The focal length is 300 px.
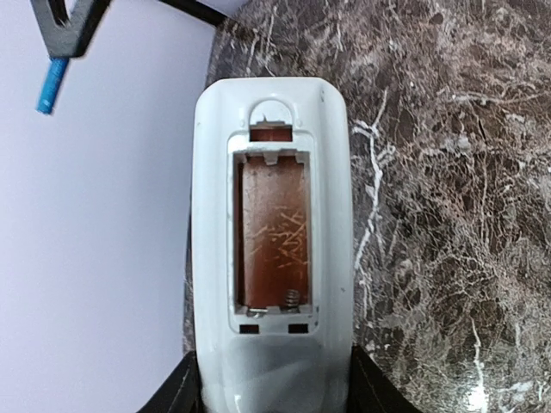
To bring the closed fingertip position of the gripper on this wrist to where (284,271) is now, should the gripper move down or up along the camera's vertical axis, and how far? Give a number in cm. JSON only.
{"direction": "up", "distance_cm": 3.7}

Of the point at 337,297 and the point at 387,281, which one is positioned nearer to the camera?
the point at 337,297

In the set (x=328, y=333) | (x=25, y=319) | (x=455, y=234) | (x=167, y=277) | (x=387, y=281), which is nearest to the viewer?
(x=328, y=333)

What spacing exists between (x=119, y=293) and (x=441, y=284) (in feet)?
1.59

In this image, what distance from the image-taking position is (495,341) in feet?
0.50

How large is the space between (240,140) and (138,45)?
616 millimetres

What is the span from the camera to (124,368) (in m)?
0.44

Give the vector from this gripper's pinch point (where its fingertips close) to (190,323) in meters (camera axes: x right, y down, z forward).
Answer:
(-0.139, 0.148, 0.387)

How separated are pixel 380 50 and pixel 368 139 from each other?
103mm

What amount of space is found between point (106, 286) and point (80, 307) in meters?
0.06

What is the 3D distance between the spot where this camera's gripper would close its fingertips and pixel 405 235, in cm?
17.7

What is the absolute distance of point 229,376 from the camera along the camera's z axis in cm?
7.3

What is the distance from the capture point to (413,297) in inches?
8.33

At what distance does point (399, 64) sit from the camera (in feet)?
0.81

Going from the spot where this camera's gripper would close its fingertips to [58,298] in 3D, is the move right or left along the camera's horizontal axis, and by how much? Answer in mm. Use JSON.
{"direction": "left", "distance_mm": 350}

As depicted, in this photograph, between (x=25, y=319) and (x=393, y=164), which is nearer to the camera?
(x=393, y=164)

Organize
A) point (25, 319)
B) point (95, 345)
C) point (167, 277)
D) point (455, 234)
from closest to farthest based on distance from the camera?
point (455, 234)
point (25, 319)
point (95, 345)
point (167, 277)

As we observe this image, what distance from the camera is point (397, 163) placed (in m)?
0.24

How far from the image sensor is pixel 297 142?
7.8cm

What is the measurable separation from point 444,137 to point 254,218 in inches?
8.14

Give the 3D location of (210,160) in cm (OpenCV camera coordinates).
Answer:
(-1.6, -1.3, 8.0)

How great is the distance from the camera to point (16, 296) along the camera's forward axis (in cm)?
34.1

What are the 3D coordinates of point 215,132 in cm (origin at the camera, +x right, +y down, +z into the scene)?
(-1.5, -2.1, 8.0)

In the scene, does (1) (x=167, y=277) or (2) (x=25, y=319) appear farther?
(1) (x=167, y=277)

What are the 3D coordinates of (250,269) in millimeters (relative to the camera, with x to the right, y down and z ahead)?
(-5, 17, 78)

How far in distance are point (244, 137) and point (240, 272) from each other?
3.7 cm

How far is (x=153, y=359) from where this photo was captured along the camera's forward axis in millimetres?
479
